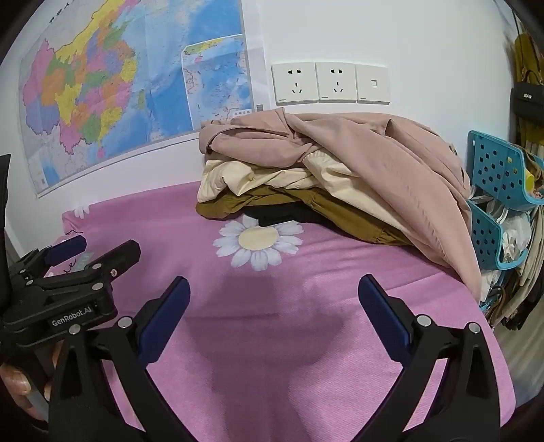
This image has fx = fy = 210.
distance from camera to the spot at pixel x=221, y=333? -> About 199 mm from the camera.
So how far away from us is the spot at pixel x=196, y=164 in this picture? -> Maybe 485 mm.
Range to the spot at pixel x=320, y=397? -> 139 mm or so.
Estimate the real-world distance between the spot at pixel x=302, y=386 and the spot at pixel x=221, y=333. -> About 101 mm, straight-line.
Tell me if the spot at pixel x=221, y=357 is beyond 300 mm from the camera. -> no
